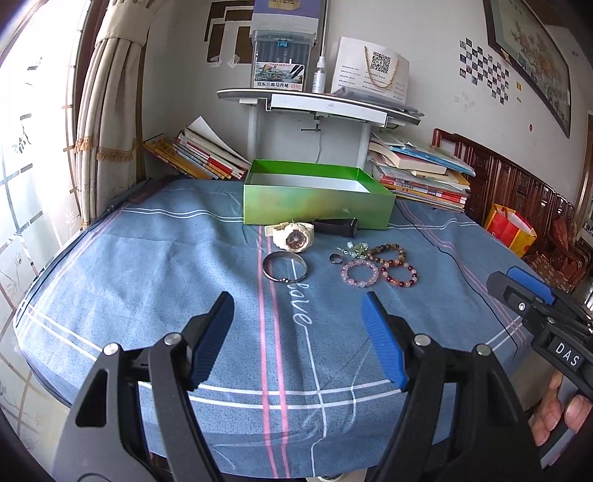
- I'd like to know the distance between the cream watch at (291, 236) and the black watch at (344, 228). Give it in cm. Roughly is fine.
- My estimate is 10cm.
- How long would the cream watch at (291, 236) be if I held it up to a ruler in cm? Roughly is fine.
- close to 6cm
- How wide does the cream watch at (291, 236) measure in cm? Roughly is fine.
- 4cm or so.
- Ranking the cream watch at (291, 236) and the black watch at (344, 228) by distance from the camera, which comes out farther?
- Looks like the black watch.
